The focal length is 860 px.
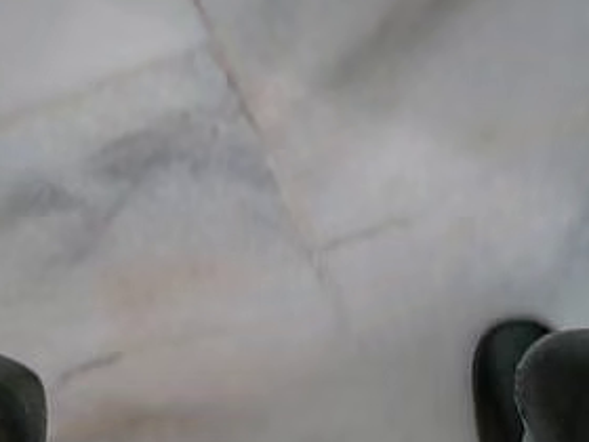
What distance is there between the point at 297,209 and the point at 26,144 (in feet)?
0.75

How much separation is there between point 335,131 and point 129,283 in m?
0.20

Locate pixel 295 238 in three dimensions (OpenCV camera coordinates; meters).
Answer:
(0.000, 0.015, 0.662)

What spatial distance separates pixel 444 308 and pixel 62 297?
30.1 cm

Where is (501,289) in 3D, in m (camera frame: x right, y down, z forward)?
(0.152, 0.052, 0.641)

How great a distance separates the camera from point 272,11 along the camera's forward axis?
68.3cm

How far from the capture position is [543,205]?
0.65 m

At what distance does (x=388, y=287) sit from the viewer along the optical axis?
65.1 cm

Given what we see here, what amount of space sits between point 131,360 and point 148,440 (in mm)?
65

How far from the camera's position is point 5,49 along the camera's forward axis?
27.83 inches

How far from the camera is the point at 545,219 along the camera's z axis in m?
0.64

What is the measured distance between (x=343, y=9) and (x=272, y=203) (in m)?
0.16

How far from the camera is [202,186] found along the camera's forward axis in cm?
67.5

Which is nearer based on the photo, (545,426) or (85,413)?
(545,426)

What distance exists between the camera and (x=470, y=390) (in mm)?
635

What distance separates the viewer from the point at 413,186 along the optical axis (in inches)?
25.84

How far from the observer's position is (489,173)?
0.65 m

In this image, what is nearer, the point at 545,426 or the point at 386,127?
the point at 545,426

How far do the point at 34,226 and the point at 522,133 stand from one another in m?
0.39

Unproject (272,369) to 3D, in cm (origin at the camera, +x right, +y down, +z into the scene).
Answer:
(-1.7, 11.5, 65.4)

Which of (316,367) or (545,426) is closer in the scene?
(545,426)
